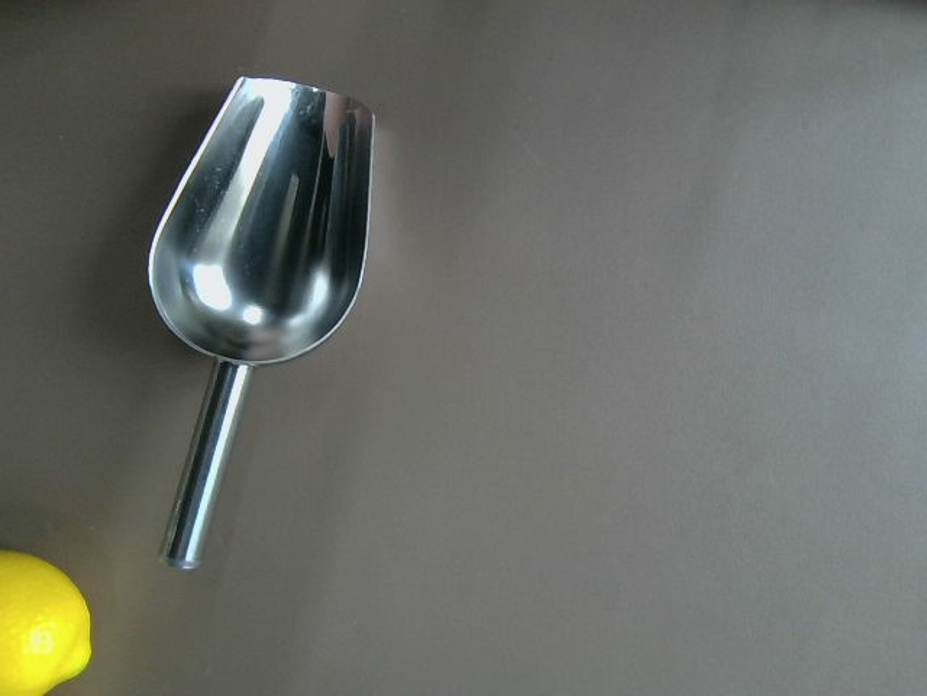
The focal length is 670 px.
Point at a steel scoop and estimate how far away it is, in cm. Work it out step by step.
Position in the image: (261, 247)
Opposite edges: (148, 271), (302, 354)
Apparent span = √((302 − 148)² + (354 − 271)²) = 175 px
True span ≈ 7.7 cm
Distance from the camera = focal length × true span / apparent span = 670 × 7.7 / 175 = 29.5 cm
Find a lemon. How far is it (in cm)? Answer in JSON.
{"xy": [35, 638], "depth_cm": 30.6}
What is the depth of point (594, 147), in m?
0.346
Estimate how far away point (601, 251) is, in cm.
34.7
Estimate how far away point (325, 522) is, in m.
0.350
